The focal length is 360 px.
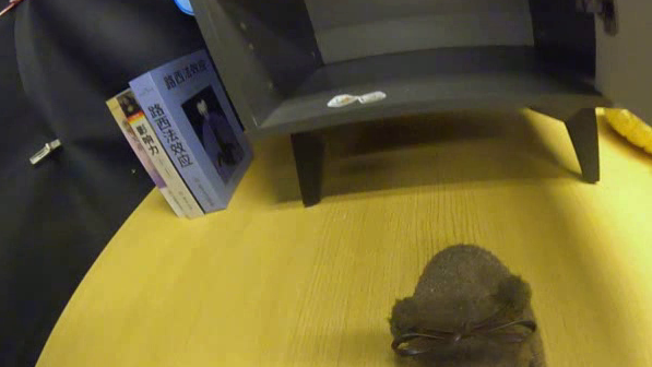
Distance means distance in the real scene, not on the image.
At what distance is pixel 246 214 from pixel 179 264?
114mm

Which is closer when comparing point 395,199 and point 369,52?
point 395,199

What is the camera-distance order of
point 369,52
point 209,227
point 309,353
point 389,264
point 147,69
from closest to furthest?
point 309,353, point 389,264, point 209,227, point 369,52, point 147,69

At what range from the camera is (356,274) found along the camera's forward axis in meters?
0.307

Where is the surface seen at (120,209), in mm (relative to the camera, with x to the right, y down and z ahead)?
(-567, 40, 876)

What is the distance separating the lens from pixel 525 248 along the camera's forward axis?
27.0 cm

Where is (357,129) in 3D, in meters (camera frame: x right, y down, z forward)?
(0.049, -0.103, 0.586)

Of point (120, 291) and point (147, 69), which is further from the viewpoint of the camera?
point (147, 69)

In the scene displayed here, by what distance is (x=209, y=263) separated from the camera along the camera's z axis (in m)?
0.396

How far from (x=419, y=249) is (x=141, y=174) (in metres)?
0.790

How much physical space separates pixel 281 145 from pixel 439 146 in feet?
0.927

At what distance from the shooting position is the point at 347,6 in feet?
1.712

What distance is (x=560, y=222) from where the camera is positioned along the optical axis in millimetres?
284

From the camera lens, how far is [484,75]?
339 millimetres

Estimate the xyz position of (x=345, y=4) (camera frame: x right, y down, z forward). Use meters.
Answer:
(0.014, -0.342, 0.521)

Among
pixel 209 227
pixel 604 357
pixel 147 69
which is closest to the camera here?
pixel 604 357

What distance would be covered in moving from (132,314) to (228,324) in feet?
0.539

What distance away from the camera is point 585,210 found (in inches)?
11.28

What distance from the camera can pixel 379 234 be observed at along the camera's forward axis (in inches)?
13.59

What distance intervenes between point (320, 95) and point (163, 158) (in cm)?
22.9

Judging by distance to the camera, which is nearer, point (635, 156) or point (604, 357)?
point (604, 357)

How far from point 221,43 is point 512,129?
0.396m

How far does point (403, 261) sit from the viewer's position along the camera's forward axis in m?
0.304
